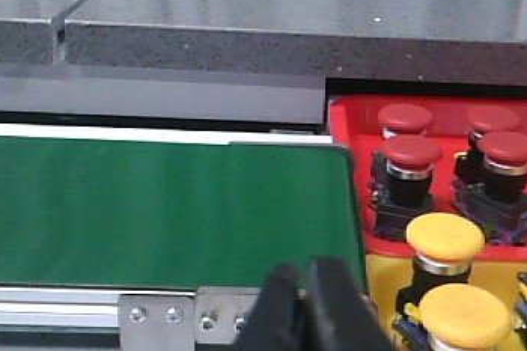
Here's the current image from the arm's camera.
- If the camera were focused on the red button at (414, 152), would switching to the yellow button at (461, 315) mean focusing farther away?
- no
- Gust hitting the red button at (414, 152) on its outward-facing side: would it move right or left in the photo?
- left
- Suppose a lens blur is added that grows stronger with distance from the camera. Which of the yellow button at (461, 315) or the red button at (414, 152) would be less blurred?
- the yellow button
